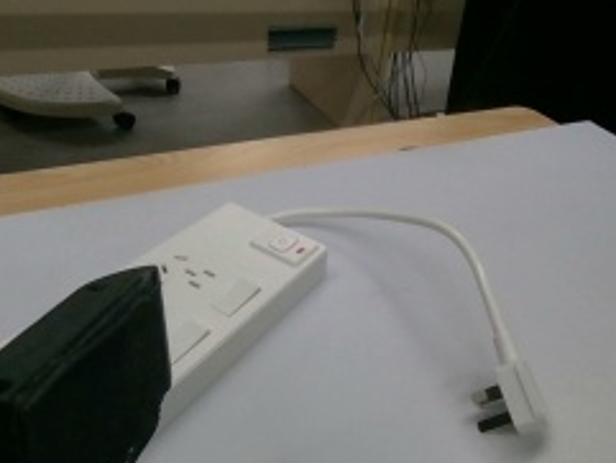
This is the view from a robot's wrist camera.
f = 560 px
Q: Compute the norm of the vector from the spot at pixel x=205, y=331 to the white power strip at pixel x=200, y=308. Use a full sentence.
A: The 3D distance between the spot at pixel x=205, y=331 and the white power strip at pixel x=200, y=308 comes to 1.9 centimetres.
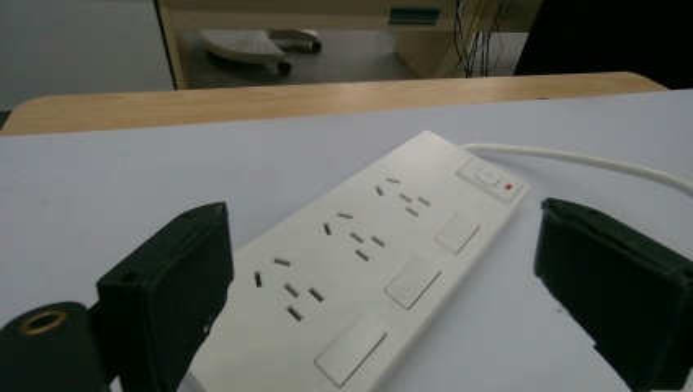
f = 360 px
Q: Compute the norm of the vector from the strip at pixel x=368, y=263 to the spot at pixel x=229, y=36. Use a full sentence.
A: The 3D distance between the strip at pixel x=368, y=263 and the spot at pixel x=229, y=36 comes to 169.1 centimetres.
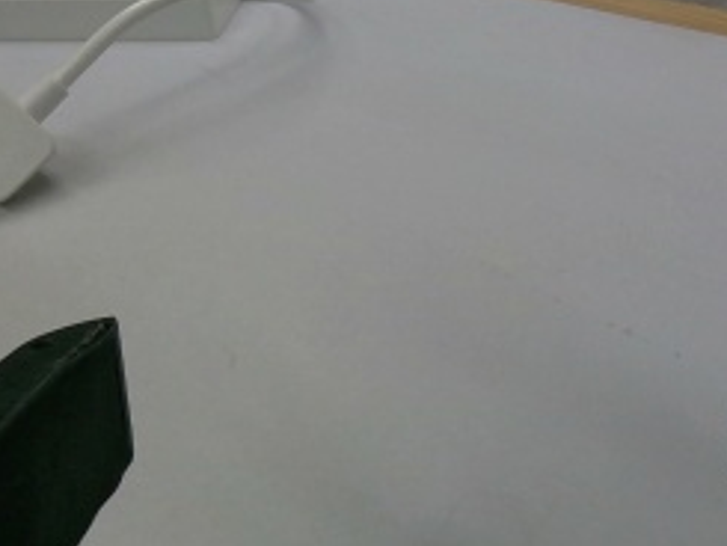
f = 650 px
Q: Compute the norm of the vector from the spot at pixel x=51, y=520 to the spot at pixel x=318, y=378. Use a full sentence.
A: The 3D distance between the spot at pixel x=51, y=520 and the spot at pixel x=318, y=378 comes to 11.4 centimetres.
